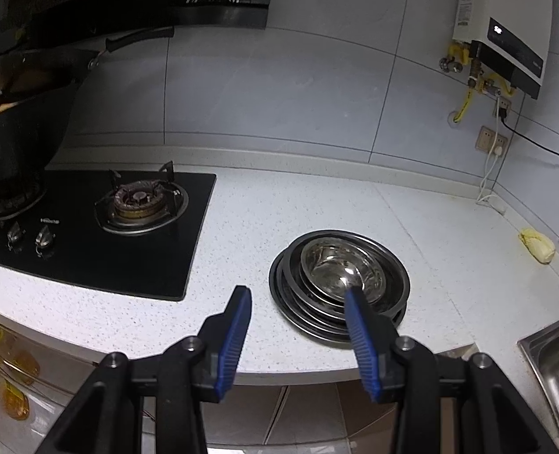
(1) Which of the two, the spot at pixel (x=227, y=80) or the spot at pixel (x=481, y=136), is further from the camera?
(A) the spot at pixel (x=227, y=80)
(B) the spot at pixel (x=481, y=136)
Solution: (B)
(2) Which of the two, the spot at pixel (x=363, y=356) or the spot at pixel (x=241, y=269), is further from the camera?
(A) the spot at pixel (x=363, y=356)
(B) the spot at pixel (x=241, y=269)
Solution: (B)
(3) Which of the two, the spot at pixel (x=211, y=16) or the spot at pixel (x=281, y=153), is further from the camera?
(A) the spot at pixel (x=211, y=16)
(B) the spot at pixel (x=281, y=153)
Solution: (B)
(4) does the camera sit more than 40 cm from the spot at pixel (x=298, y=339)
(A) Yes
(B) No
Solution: (B)
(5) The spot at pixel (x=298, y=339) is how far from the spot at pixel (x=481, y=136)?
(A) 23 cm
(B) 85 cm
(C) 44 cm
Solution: (B)
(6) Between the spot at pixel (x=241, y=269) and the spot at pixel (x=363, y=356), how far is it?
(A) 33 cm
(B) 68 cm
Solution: (A)
